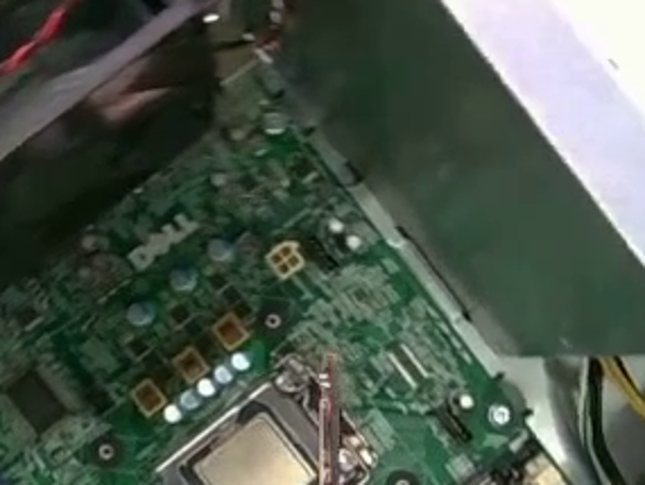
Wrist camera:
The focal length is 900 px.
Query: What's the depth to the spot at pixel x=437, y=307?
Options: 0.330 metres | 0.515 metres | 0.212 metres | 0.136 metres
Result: 0.330 metres
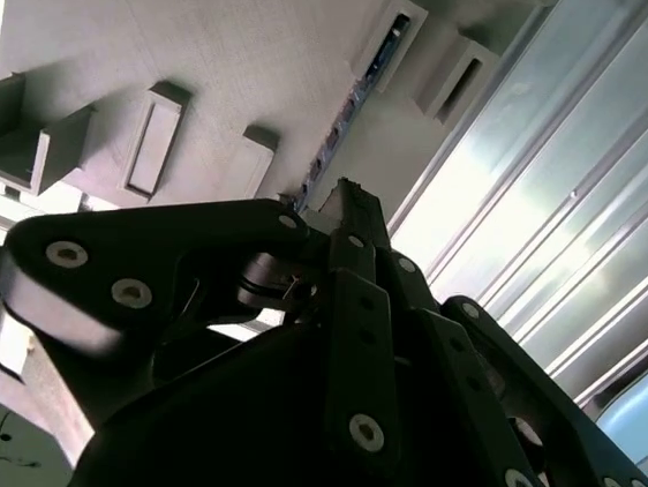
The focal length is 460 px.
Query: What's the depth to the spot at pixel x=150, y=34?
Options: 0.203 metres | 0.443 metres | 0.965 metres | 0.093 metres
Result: 0.203 metres
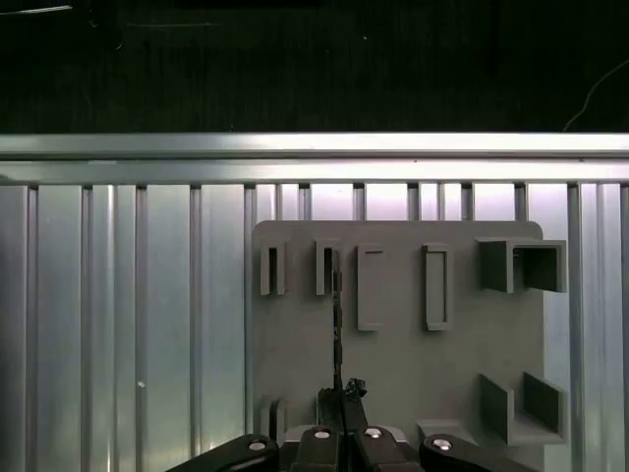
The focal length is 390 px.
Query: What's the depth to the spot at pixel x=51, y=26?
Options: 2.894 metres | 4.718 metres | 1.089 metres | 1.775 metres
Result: 1.089 metres
